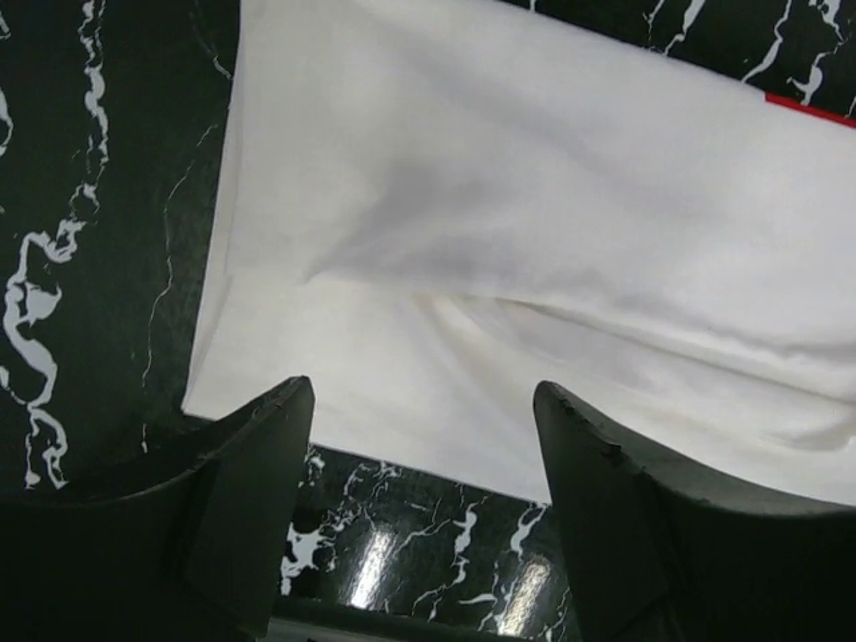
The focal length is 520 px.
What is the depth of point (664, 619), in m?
0.075
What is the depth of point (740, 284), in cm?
26.2
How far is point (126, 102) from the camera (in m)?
0.217
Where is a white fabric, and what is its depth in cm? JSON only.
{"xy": [459, 157], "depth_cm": 23.3}
